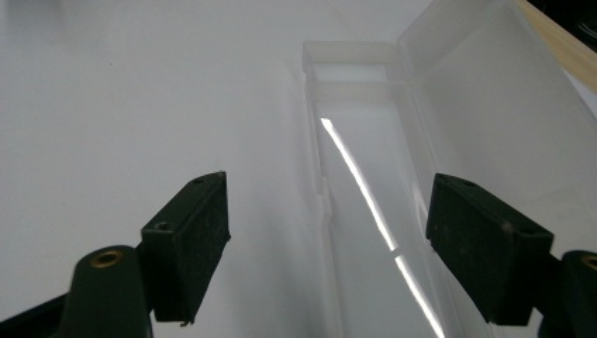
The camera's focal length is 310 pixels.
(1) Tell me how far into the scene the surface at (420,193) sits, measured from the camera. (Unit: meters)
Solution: 0.198 meters
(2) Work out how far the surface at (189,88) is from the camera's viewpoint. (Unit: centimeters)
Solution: 22.8 centimeters
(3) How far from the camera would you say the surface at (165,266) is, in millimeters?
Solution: 66 millimeters
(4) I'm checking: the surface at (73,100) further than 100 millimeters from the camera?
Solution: yes
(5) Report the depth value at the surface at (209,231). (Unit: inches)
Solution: 3.2 inches
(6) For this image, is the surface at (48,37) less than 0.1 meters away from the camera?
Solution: no
